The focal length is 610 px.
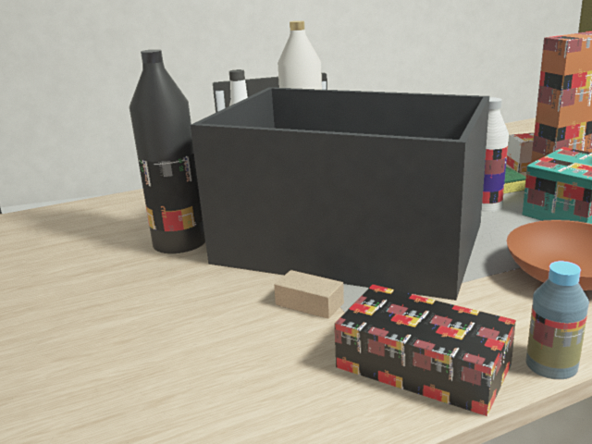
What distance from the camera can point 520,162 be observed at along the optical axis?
123.5cm

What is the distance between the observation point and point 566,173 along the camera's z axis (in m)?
0.962

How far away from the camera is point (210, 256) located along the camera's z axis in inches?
36.95

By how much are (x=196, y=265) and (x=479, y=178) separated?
0.456 metres

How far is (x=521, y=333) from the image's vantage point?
2.385 feet

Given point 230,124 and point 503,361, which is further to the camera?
point 230,124

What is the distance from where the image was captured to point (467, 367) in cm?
59.2

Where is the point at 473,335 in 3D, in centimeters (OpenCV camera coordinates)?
(18.6, 11.9, 62.7)

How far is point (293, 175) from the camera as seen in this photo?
2.707 feet

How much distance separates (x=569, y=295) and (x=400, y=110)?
47.0cm

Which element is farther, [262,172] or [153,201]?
[153,201]

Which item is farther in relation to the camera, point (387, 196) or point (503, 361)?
point (387, 196)

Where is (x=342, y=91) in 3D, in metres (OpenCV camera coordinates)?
(0.078, -0.220, 1.016)

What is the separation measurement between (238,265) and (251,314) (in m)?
0.132

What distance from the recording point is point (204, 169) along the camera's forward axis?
878 millimetres

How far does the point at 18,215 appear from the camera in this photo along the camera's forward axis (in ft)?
3.862

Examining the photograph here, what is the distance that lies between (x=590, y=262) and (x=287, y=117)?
1.805 ft

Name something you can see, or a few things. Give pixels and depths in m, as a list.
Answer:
- bottle [166, 158]: 0.925 m
- box [585, 91]: 1.079 m
- bowl [576, 249]: 0.889 m
